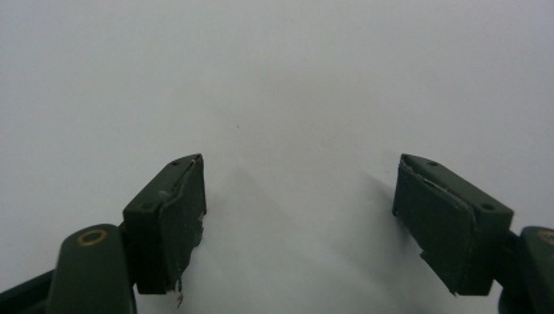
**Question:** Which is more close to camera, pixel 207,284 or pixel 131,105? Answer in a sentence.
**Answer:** Of pixel 207,284 and pixel 131,105, the one in front from the camera's view is pixel 207,284.

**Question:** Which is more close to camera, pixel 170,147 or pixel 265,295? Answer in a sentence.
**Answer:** Of pixel 170,147 and pixel 265,295, the one in front from the camera's view is pixel 265,295.

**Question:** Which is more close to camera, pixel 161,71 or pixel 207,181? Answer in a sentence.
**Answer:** Of pixel 161,71 and pixel 207,181, the one in front from the camera's view is pixel 207,181.

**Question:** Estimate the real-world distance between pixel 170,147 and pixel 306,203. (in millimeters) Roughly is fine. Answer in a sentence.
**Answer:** Measured in 3D, the distance from pixel 170,147 to pixel 306,203 is 64 mm.

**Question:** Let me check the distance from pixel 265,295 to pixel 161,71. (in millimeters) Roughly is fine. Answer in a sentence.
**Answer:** The straight-line distance between pixel 265,295 and pixel 161,71 is 119 mm.

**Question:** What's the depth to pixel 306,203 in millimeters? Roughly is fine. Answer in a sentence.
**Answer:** The z-distance from the camera to pixel 306,203 is 115 mm.

